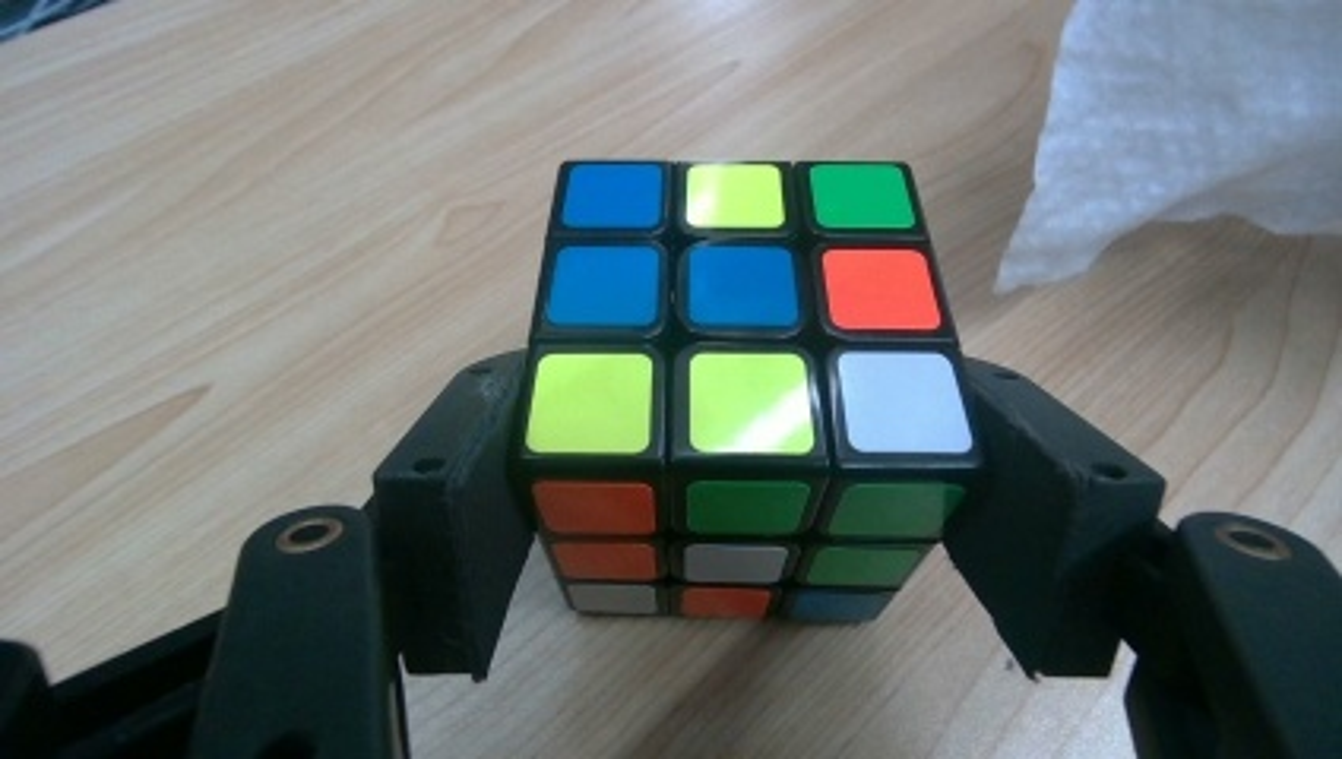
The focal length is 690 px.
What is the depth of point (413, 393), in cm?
15.6
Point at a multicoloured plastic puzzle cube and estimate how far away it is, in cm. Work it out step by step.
Position in the image: (748, 460)
Endpoints: (523, 392), (963, 392)
Span in the image = 963 - 523 = 440 px
Real span ~ 5.0 cm
Depth = focal length * real span / span in the image = 690 * 5.0 / 440 = 7.8 cm
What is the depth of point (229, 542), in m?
0.138
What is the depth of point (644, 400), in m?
0.076
